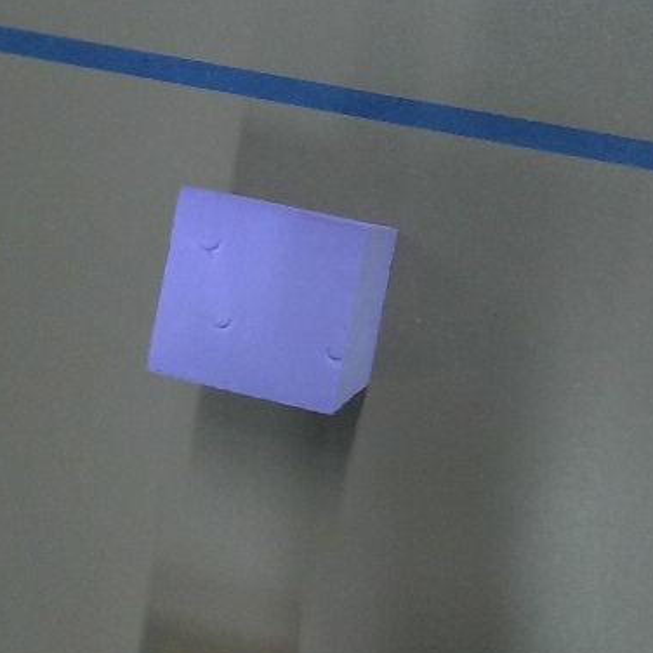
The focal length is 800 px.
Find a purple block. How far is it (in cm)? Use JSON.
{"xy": [271, 297], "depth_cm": 24.7}
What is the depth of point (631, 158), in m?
0.29
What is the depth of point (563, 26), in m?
0.29
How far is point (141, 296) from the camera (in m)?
0.32
